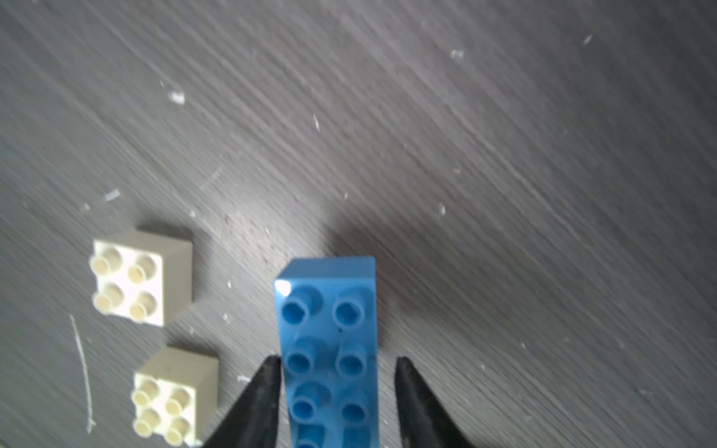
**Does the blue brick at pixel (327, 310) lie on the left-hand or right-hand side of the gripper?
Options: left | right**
left

